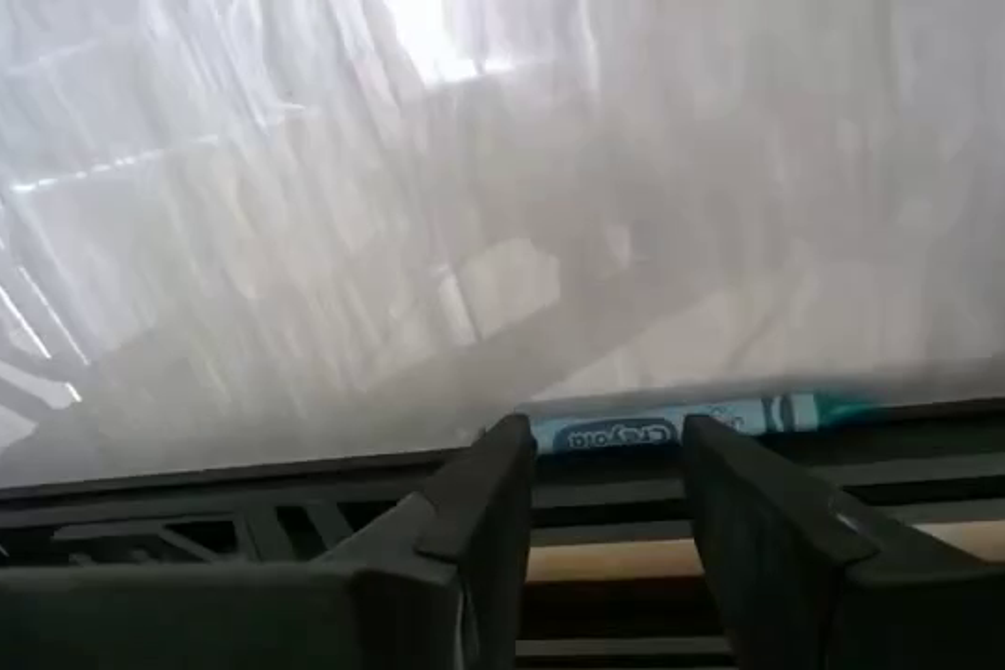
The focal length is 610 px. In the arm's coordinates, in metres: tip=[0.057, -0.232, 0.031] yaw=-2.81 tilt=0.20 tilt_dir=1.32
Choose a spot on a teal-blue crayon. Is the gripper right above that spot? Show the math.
Teal-blue crayon: pixel (665, 425)
Going straight down, the gripper lands at: (607, 440)
Offset right in the image ≈ 0.010 m
Offset up in the image ≈ 0.004 m
Image right, in the arm's axes = (cos(yaw), sin(yaw)) = (cos(-2.81), sin(-2.81)) = (-0.946, -0.326)
Image up, in the arm's axes = (-sin(yaw), cos(yaw)) = (0.326, -0.946)
Move = offset right * image right + offset up * image up = 0.010 * (-0.946, -0.326) + 0.004 * (0.326, -0.946) = (-0.008, -0.007) m
Goal = tip + move = (0.057, -0.232) + (-0.008, -0.007) = (0.049, -0.239) m
Distance to move = sqrt((-0.008)^2 + (-0.007)^2) = 0.011 m
Lined up (within 0.02 m)? 0.011 < 0.02, so yes
